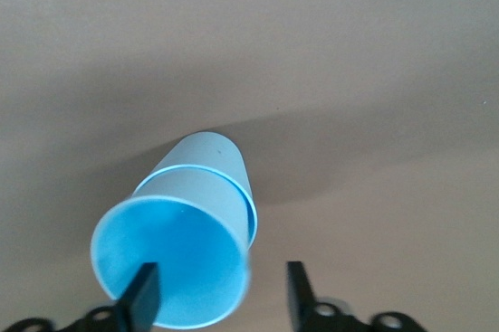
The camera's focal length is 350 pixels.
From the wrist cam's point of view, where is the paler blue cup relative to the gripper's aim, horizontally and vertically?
2.1 centimetres left / 1.7 centimetres up
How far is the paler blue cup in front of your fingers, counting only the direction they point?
3.3 centimetres
